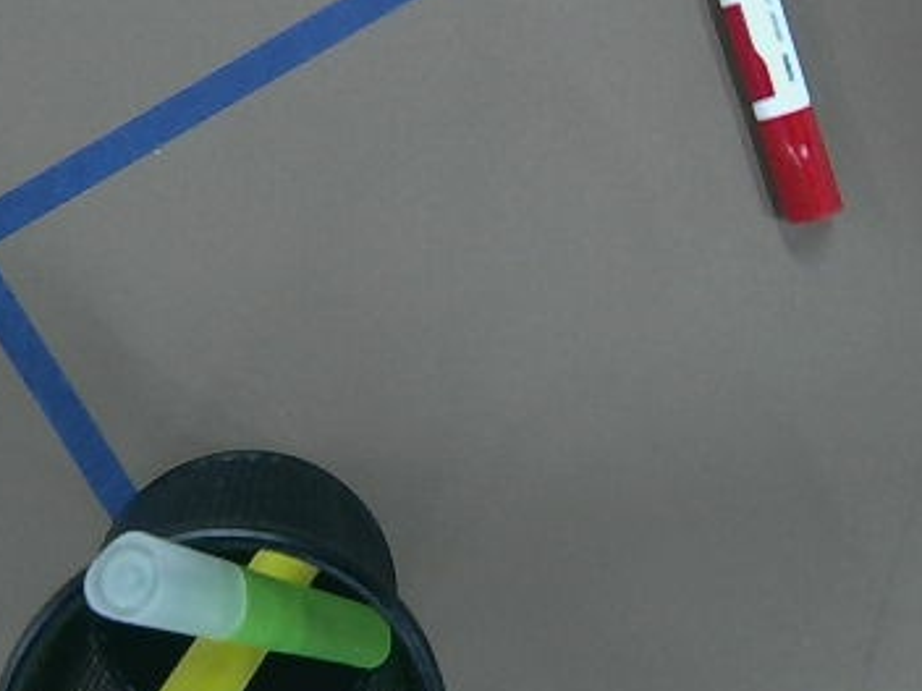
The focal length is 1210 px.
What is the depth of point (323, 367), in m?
0.328
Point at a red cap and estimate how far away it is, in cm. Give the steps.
Location: (792, 140)
Endpoints: (782, 115), (814, 220)
Size in the image = √((814 − 782)² + (220 − 115)²) = 110 px
Real size ≈ 3.0 cm
Distance from the camera = focal length × real size ÷ size in the image = 1210 × 3.0 ÷ 110 = 33.0 cm
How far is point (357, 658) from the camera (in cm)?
29.7
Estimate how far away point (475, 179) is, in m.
0.331
